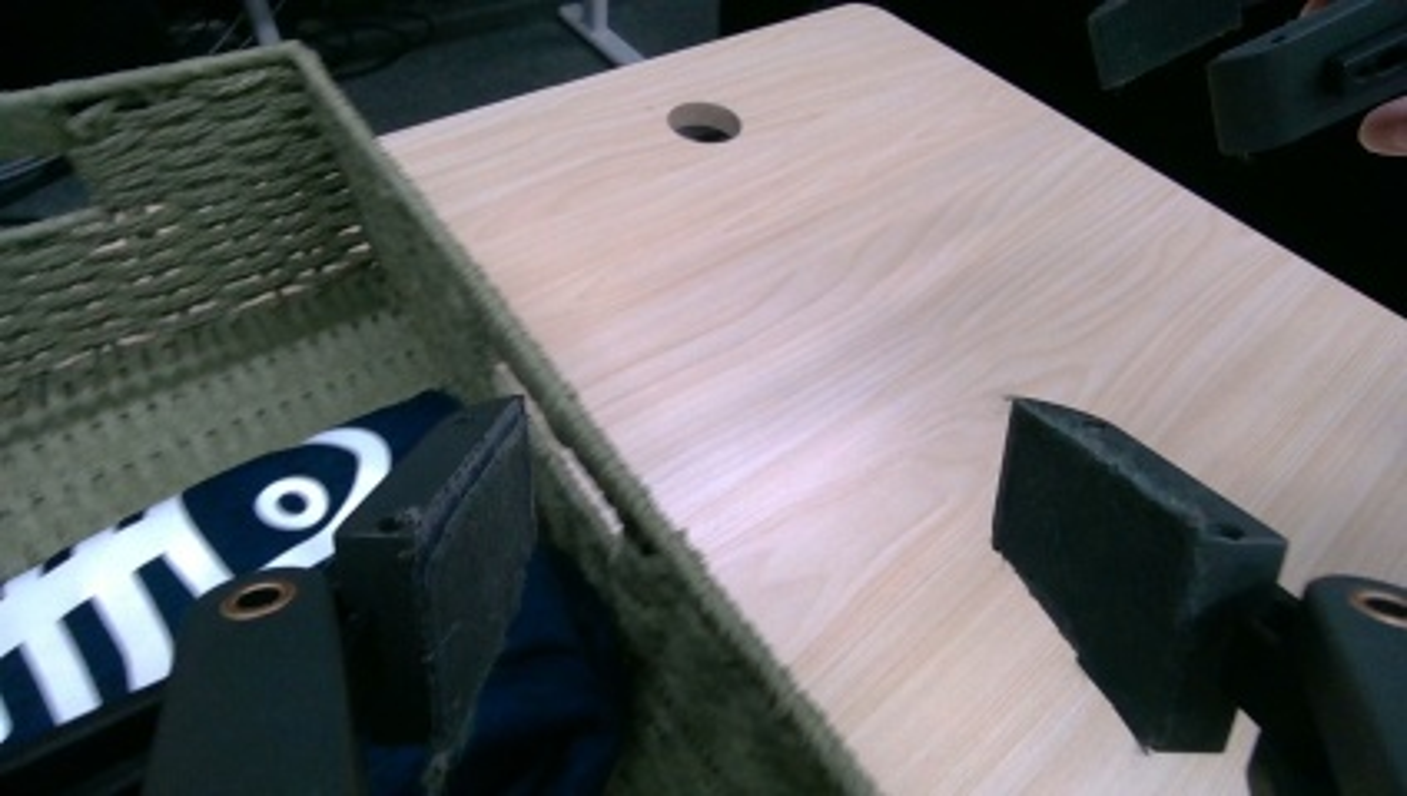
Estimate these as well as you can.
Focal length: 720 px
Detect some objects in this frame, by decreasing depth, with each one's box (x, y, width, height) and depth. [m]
1. green woven basket: [0, 46, 869, 747], 0.321 m
2. navy fish-print cloth: [0, 391, 621, 402], 0.198 m

